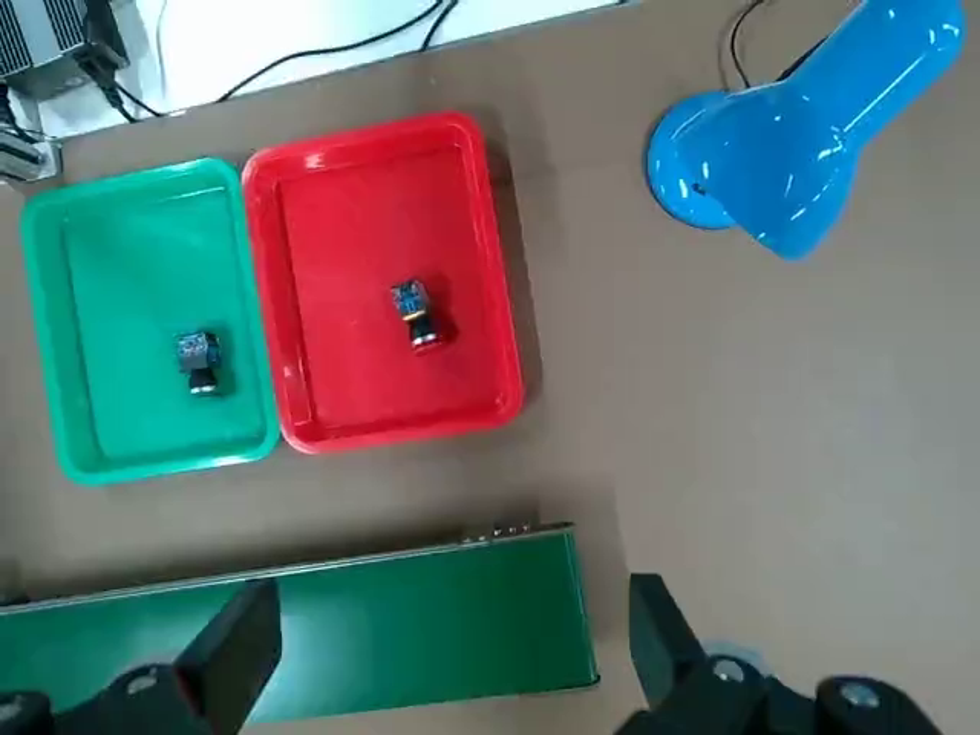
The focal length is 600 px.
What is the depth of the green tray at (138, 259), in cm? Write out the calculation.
Physical span ≈ 32.7 cm
Edges: (125, 175), (173, 470)
Span in the image = √((173 − 125)² + (470 − 175)²) = 299 px
Depth = focal length × physical span ÷ span in the image = 600 × 32.7 ÷ 299 = 65.6 cm
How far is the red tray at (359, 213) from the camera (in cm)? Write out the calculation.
Physical span ≈ 32.8 cm
Edges: (358, 130), (407, 439)
Span in the image = √((407 − 358)² + (439 − 130)²) = 313 px
Depth = focal length × physical span ÷ span in the image = 600 × 32.8 ÷ 313 = 62.9 cm
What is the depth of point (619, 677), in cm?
63.8
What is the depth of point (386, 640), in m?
0.591
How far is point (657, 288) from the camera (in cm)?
62.7
